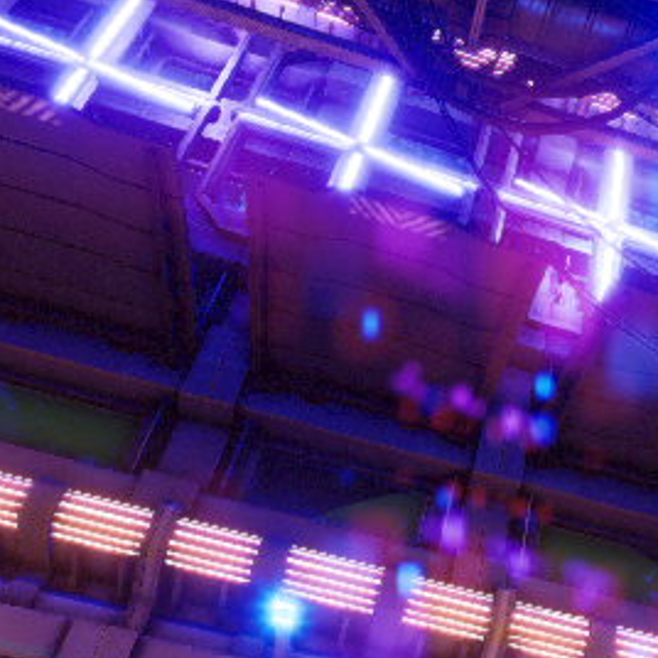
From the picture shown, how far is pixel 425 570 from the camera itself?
12.0 m

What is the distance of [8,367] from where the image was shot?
47.4 ft

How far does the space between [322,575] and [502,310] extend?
15.4 ft

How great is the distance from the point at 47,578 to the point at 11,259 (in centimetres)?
502

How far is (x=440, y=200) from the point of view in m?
17.3

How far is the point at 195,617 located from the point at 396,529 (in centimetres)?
352

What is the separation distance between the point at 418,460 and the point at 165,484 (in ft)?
13.4

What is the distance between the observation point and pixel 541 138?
61.3 ft

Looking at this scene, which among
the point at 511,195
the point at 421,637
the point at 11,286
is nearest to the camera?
the point at 421,637

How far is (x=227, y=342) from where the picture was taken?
14.3 meters

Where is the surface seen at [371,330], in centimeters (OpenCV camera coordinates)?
(76, 9, 1262)

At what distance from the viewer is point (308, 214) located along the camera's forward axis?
1119 centimetres

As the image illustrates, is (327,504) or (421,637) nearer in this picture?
(421,637)

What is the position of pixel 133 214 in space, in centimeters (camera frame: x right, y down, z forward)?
(-258, -146, 1231)

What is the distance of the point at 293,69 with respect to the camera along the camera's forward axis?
19509mm

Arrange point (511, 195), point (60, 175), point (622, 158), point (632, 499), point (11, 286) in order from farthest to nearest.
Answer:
point (622, 158) > point (511, 195) > point (11, 286) > point (632, 499) > point (60, 175)

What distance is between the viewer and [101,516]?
11.7 meters

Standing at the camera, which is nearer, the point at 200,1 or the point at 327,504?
the point at 200,1

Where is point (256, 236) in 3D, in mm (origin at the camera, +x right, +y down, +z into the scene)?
(-865, -1155, 11577)

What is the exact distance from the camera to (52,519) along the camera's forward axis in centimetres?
1174

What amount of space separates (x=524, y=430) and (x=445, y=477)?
1651 millimetres

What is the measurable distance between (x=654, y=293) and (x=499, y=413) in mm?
4265

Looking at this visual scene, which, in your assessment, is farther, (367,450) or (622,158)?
(622,158)
